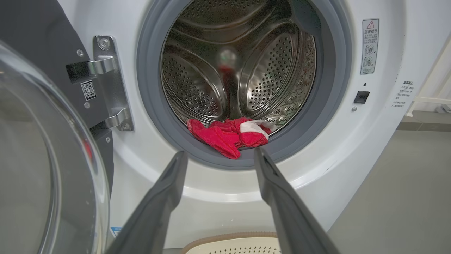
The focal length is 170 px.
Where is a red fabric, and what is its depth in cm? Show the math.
Location: (221, 136)
Edge pixels: (198, 139), (265, 137)
Size in the image = √((265 − 198)² + (139 − 137)²) = 67 px
Actual size ≈ 14.7 cm
Depth = focal length × actual size / size in the image = 170 × 14.7 / 67 = 37.3 cm
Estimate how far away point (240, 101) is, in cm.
64.0
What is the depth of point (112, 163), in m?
0.25
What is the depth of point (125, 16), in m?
0.21
